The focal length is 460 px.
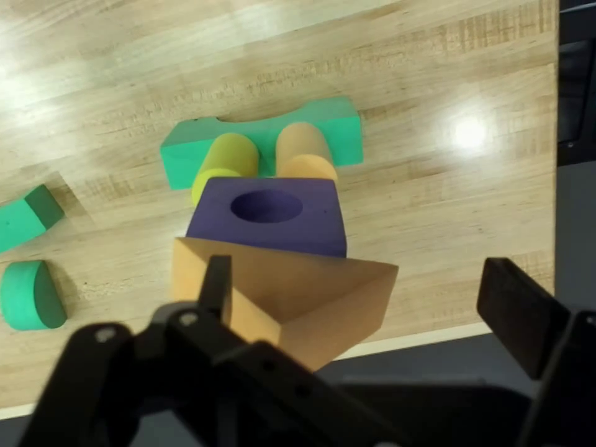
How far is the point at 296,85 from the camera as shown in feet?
1.290

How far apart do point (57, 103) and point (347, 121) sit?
25.8cm

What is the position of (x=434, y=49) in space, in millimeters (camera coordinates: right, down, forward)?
(113, -145, 384)

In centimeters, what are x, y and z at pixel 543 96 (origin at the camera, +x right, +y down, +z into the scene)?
(21.1, -11.0, 40.5)

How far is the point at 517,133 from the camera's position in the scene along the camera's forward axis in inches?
16.51

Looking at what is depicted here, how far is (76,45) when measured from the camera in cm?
37.2

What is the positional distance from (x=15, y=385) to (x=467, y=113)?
59.6cm

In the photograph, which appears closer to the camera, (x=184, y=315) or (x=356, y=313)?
(x=184, y=315)

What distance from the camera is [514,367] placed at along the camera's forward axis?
74.91 inches

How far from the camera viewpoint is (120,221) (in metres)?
0.448

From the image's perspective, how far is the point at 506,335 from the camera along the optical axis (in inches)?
5.75

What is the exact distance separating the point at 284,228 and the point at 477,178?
0.286 meters

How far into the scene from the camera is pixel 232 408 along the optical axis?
0.093m

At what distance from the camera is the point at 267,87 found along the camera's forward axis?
15.48 inches

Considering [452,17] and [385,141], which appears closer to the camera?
[452,17]

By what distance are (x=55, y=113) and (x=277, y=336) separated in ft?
1.130

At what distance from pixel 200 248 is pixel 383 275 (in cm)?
8.1

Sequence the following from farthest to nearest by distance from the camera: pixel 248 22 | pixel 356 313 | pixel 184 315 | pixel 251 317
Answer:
pixel 248 22, pixel 356 313, pixel 251 317, pixel 184 315

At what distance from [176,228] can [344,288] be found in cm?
30.2

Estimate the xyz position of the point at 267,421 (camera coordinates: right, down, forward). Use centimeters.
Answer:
(-0.5, 3.5, 8.1)

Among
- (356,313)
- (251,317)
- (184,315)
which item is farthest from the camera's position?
(356,313)

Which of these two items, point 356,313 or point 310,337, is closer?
point 310,337

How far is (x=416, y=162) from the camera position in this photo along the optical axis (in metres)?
0.428
